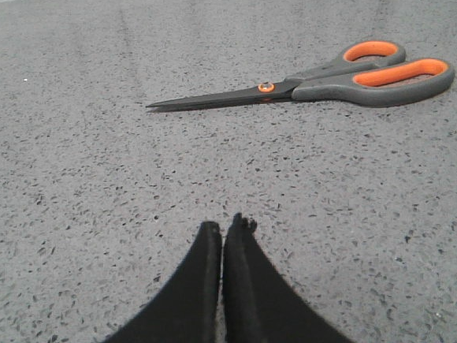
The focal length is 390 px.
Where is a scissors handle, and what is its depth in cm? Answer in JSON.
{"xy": [395, 85], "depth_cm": 25.7}
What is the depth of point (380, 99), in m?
0.24
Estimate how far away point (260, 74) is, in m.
0.29
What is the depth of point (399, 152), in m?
0.20
